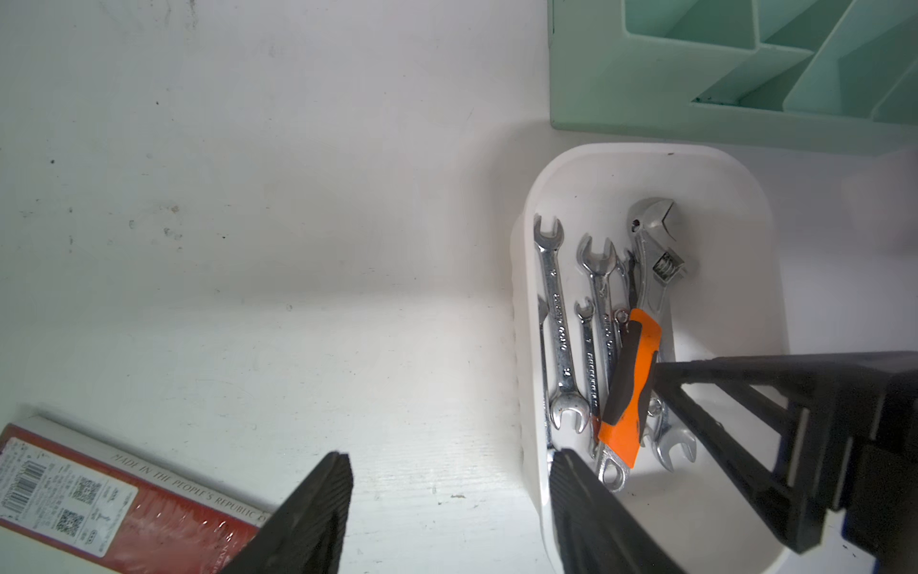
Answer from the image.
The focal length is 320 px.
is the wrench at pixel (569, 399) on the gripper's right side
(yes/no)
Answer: Yes
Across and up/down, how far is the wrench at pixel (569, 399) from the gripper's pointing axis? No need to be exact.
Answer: Right by 9 centimeters; down by 9 centimeters
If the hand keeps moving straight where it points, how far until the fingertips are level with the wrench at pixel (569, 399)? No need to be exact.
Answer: Around 12 centimeters
